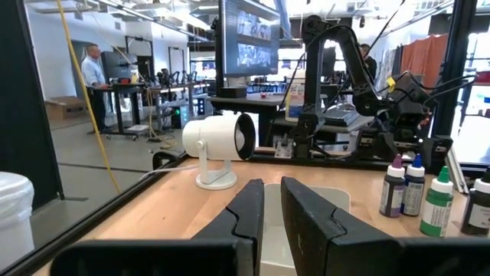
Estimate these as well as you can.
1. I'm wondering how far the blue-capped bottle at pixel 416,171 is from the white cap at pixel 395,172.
1.7 inches
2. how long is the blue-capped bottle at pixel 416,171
4.7 inches
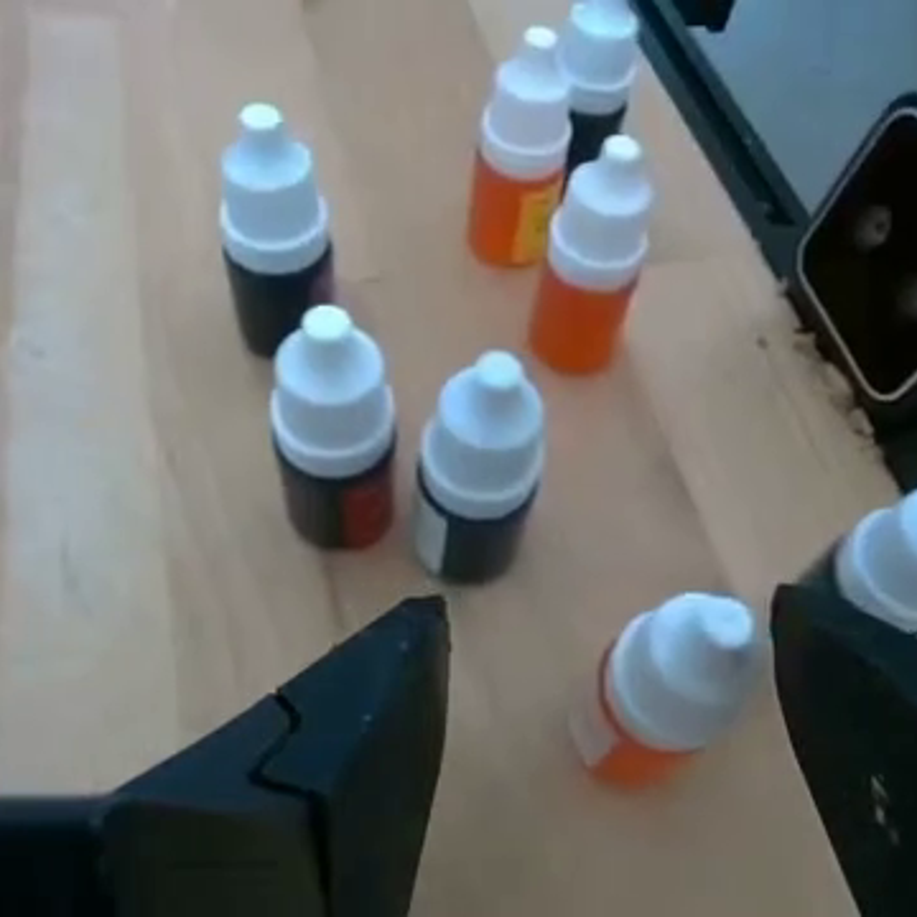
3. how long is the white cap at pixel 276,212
1.0 inches
